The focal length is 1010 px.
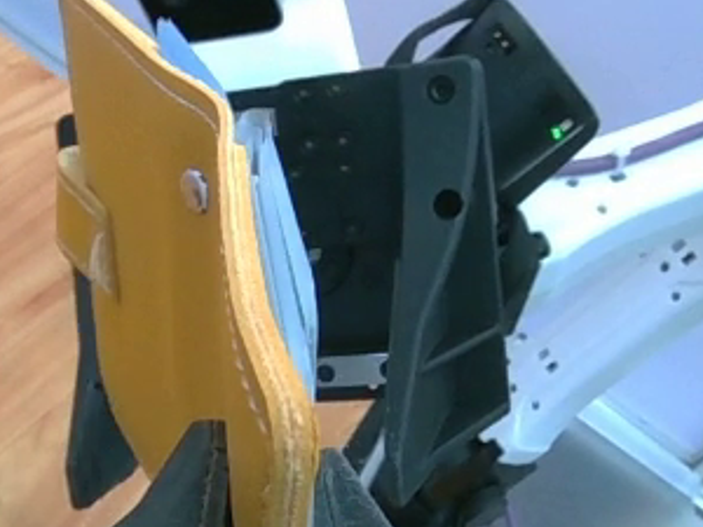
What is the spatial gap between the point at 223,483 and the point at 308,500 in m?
0.019

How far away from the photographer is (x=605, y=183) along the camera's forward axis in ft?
1.532

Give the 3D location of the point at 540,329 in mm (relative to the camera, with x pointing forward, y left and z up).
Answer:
(607, -111, -39)

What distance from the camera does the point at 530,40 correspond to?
35.5cm

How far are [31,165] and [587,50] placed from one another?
1.561ft

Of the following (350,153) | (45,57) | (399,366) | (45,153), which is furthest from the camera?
(45,57)

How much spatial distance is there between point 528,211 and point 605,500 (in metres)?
0.544

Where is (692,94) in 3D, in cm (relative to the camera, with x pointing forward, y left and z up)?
(84.7, -27.4, 13.5)

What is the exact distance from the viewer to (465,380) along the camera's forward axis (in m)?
0.284

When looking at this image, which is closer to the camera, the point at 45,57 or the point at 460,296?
the point at 460,296

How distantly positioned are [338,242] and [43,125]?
26.11 inches

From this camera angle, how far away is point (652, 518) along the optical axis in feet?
3.049

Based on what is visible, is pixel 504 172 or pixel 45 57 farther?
pixel 45 57

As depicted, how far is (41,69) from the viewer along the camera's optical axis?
0.951 metres

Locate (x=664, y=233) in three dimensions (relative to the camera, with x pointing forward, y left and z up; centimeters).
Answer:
(48.3, -14.5, 1.4)

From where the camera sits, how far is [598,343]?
0.610 meters

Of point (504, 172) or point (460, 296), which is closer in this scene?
point (460, 296)

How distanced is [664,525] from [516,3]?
0.483 metres

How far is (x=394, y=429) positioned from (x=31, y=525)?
47.5cm

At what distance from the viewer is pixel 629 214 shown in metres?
0.460

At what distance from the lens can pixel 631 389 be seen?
0.992m

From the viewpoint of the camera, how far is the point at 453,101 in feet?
0.907

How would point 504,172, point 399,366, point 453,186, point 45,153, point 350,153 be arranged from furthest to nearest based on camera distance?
point 45,153
point 504,172
point 350,153
point 453,186
point 399,366
